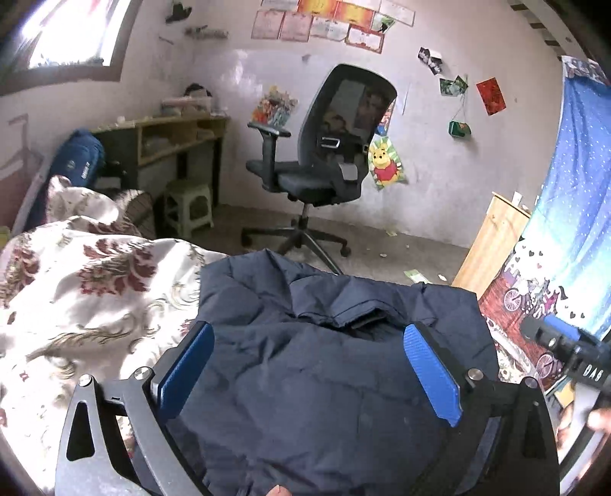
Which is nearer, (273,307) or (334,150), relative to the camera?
(273,307)

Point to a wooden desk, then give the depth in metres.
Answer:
(172,137), 0.785 metres

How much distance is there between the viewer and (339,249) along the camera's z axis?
1.511m

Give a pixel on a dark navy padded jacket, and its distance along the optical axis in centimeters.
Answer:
(306, 366), 22.9 centimeters

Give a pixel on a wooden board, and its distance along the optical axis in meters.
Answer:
(493,237), 1.051 meters

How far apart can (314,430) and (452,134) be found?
2.099 m

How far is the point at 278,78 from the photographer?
1.268 m

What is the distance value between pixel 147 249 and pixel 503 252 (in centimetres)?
150.0

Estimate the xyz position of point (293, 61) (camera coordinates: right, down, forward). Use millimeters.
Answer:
(-87, -1359, 1198)

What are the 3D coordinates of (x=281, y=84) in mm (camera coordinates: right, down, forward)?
(-174, -1199, 1295)

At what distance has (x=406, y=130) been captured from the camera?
1491 millimetres

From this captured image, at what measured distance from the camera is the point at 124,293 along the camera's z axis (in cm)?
28.1

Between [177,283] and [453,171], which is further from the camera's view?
[453,171]

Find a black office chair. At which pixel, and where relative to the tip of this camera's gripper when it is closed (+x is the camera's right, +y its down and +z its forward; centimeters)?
[325, 153], offset (7.2, -42.9, 69.3)

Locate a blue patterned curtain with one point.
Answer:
(573,198)

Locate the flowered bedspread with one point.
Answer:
(96,290)

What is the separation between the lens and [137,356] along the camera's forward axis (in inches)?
9.54

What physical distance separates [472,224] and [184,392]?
2555mm

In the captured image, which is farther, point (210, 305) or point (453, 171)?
point (453, 171)

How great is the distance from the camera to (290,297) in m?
0.348

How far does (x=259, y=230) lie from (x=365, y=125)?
790mm

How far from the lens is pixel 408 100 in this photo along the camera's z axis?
135.3 centimetres

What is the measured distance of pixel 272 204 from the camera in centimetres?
178.6
